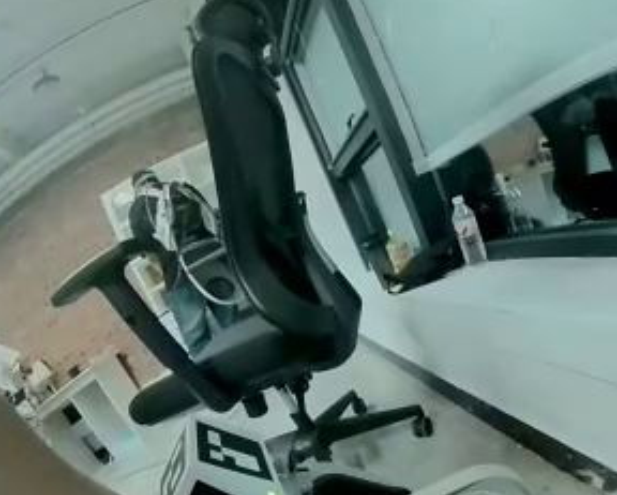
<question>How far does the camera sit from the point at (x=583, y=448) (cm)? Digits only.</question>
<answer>35.4</answer>
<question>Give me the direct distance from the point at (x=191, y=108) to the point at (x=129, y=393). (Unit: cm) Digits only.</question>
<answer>253.7</answer>
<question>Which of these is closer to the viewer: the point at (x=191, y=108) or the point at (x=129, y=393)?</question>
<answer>point at (x=129, y=393)</answer>
